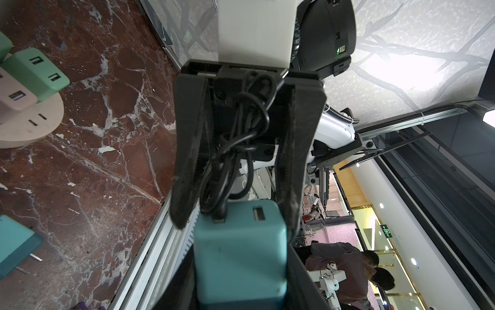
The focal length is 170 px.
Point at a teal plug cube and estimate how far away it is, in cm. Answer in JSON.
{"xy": [49, 83], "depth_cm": 19.3}
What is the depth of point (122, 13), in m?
0.409
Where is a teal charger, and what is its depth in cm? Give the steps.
Location: (239, 247)
Endpoints: (194, 254), (286, 254)
Size in pixels = 286 - 194 = 92 px
Physical size ≈ 3.8 cm
Distance from the camera = focal length × physical size / size in pixels = 170 × 3.8 / 92 = 7.0 cm
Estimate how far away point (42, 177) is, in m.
0.224
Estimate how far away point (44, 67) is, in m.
0.193
